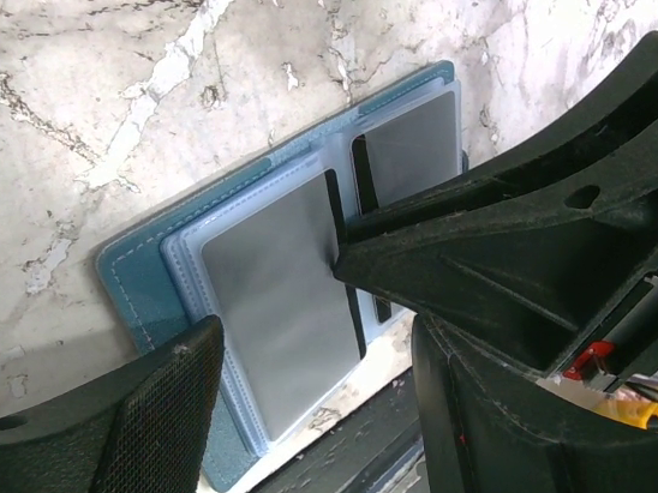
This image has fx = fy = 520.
1. distance the surface at <19, 455> and the surface at <304, 236>
Round it.
5 inches
2. Estimate the distance from the camera to the surface at <304, 236>. Round it.
7 inches
3. camera to the surface at <231, 193> distance pls
Round it.
6 inches
4. Is it the surface at <193, 288> or the surface at <440, 348> that's closer to the camera?
the surface at <440, 348>
